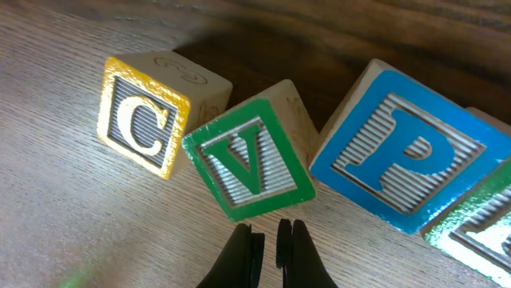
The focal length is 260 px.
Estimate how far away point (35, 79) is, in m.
0.130
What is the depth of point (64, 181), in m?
0.153
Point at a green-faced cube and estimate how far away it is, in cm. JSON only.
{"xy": [249, 150], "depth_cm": 7.0}
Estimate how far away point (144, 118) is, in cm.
7.8
